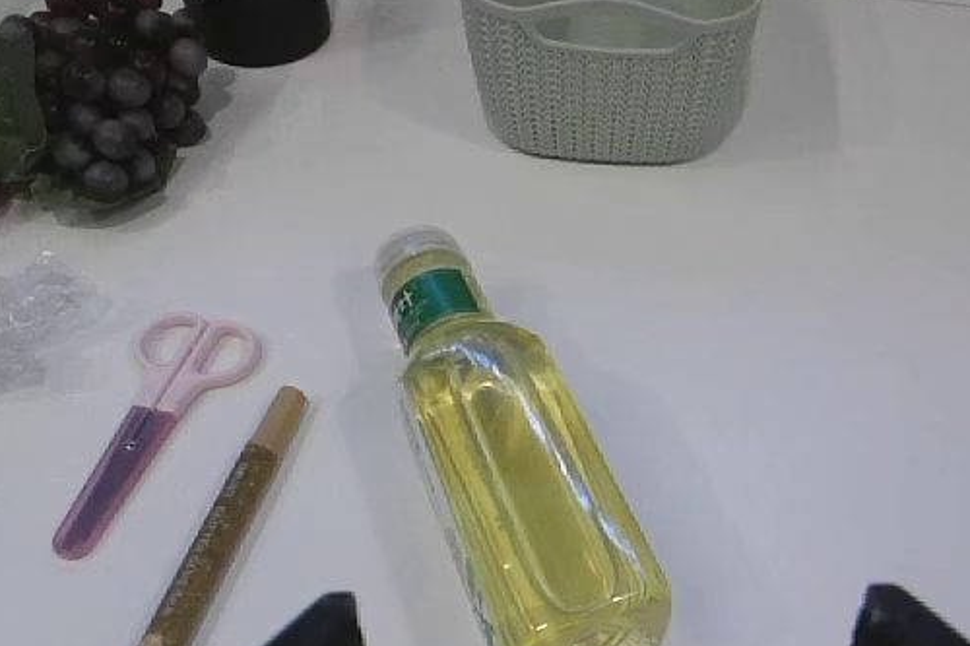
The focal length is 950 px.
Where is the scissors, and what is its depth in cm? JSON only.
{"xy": [175, 379], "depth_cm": 40.6}
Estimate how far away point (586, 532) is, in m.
0.319
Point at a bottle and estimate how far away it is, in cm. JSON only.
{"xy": [567, 588], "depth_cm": 30.6}
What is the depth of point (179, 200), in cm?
48.2
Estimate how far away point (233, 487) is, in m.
0.369
